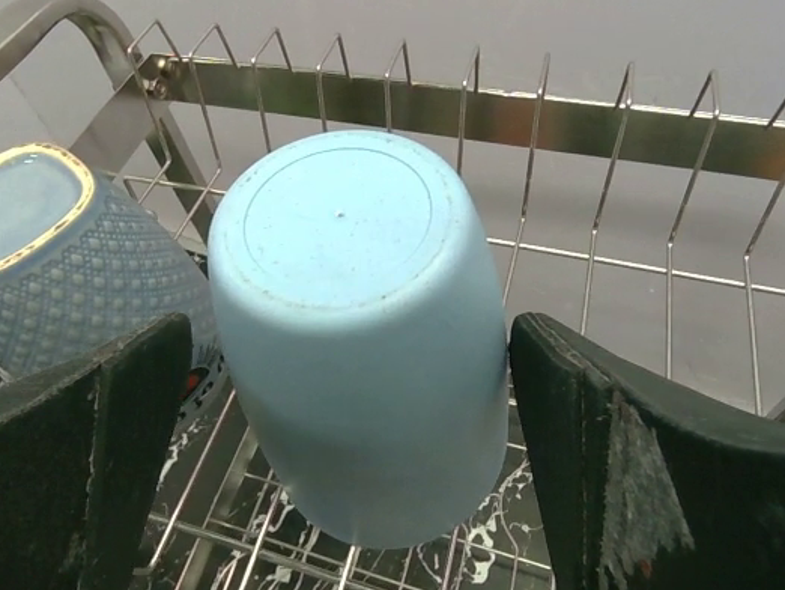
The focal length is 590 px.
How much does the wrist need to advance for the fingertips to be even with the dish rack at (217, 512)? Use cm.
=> The dish rack at (217, 512) lies ahead of the gripper tips, along the gripper axis, by 7.4 cm.
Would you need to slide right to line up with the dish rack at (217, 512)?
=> no
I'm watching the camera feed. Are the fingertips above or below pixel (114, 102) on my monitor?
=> The fingertips appear below pixel (114, 102) in the picture.
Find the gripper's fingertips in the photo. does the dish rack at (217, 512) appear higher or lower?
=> The dish rack at (217, 512) is lower in the photo.
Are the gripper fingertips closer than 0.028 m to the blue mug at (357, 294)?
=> no
